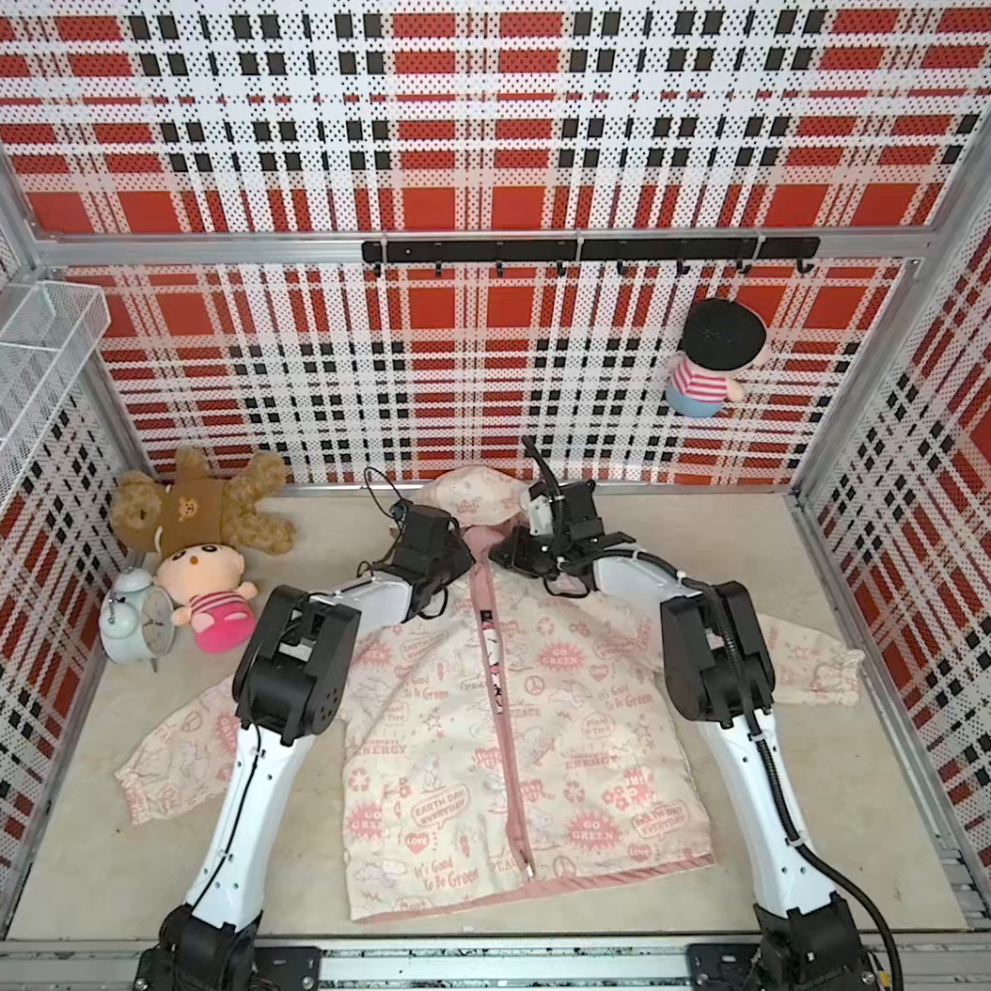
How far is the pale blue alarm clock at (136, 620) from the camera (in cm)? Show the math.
Edges: (97, 620), (176, 620)
Real span ≈ 11.4 cm
Span in pixels = 176 - 97 = 79 px
Focal length ≈ 690 px
Depth = focal length × real span / span in pixels = 690 × 11.4 / 79 = 99.6 cm
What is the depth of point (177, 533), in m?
1.091
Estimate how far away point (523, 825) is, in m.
0.859
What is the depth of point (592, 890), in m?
0.810
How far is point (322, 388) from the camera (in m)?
1.128
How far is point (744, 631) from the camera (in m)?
0.703
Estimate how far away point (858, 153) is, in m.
0.846
